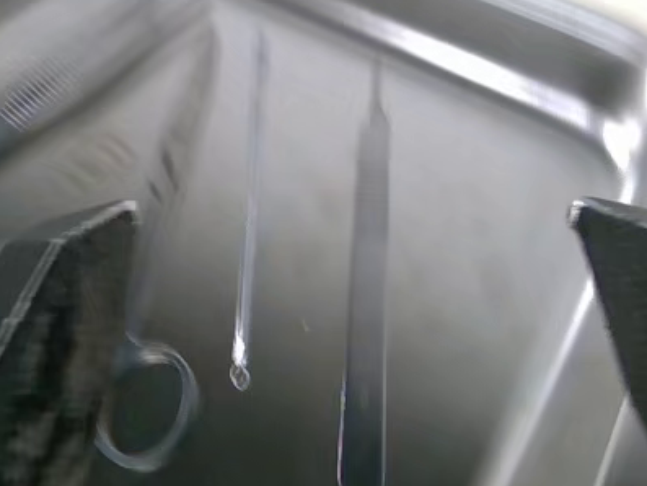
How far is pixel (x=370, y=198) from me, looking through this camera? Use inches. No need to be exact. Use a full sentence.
Judging by eye, pixel (x=370, y=198) is 7 inches from the camera.
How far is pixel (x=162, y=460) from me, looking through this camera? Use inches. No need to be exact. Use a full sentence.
Judging by eye, pixel (x=162, y=460) is 5 inches from the camera.
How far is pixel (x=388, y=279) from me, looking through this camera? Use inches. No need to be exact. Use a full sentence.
Judging by eye, pixel (x=388, y=279) is 6 inches from the camera.
